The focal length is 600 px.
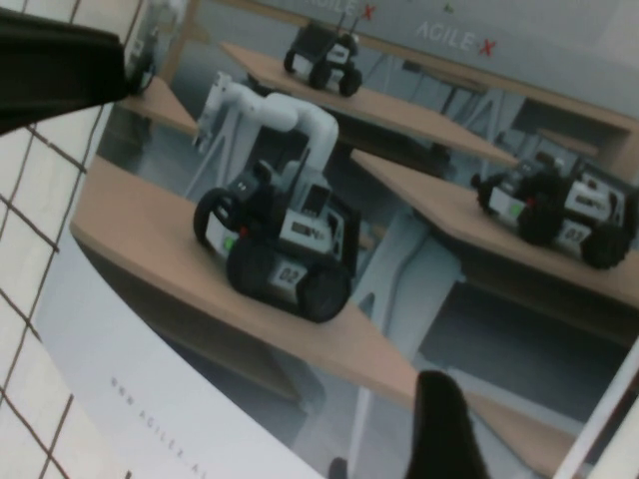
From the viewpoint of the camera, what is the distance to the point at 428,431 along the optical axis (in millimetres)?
90

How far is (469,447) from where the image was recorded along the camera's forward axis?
0.086 m

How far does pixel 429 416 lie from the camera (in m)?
0.094

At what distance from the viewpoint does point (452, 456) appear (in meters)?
0.084
